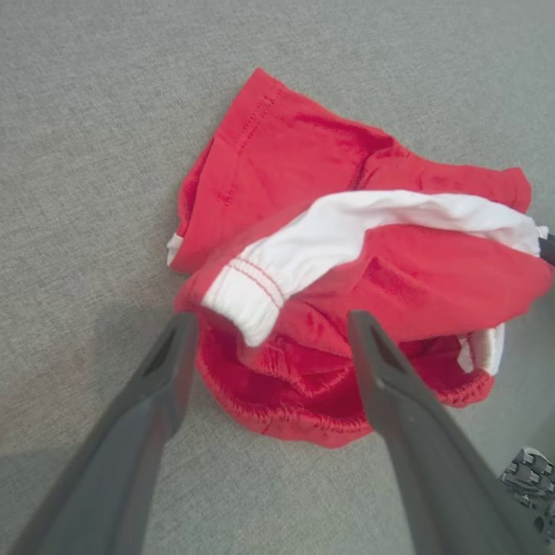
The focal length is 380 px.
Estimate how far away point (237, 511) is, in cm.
18.4
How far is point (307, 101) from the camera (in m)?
0.211
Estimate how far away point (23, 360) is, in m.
0.152
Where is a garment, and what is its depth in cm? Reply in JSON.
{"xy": [334, 226], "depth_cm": 13.7}
